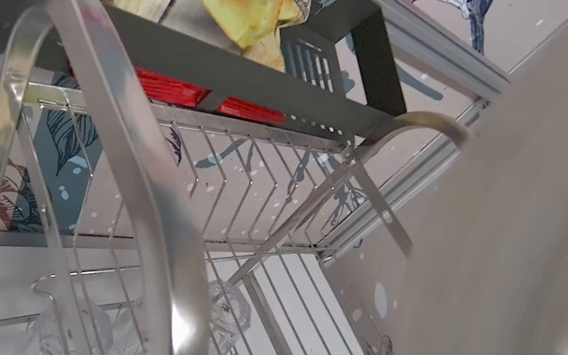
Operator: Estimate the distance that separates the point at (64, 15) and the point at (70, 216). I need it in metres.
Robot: ~0.501 metres
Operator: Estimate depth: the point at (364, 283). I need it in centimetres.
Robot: ~92.5 centimetres
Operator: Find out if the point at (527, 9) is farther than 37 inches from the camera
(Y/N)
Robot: N
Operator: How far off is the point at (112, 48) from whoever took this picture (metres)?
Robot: ~0.114 metres
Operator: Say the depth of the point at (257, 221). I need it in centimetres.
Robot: ~79.7 centimetres
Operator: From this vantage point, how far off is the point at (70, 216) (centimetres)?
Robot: ~55.5 centimetres
